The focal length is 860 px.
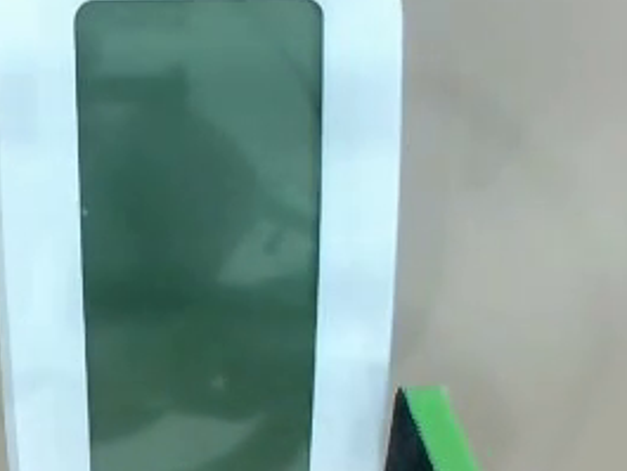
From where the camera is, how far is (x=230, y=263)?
0.14 meters

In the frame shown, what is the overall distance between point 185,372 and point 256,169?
37mm

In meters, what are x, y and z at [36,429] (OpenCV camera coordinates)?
(-0.047, 0.035, 0.143)

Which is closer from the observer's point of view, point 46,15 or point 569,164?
point 46,15

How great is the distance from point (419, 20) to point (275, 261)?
0.07m

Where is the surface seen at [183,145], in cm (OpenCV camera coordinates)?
(-2.1, -1.4, 13.8)

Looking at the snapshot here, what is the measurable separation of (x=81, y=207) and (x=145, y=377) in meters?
0.03

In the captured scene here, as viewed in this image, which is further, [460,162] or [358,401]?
[460,162]

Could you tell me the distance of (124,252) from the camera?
140 millimetres

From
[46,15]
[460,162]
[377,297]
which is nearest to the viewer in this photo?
[46,15]

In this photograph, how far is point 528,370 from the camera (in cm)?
22.0

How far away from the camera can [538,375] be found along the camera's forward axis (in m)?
0.22

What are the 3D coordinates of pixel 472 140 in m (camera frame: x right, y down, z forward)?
(0.038, -0.022, 0.200)

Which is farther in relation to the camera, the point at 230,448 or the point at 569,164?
the point at 569,164

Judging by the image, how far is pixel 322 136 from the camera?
143 mm

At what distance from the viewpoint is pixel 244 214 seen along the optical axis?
143mm

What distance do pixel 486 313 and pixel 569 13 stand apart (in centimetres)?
7.5

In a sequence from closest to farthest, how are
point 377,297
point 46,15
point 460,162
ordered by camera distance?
1. point 46,15
2. point 377,297
3. point 460,162

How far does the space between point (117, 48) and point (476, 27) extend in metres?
0.10

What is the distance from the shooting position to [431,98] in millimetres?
195

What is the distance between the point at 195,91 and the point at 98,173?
0.02m

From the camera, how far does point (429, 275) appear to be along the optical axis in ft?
0.68

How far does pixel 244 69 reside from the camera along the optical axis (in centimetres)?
13.7
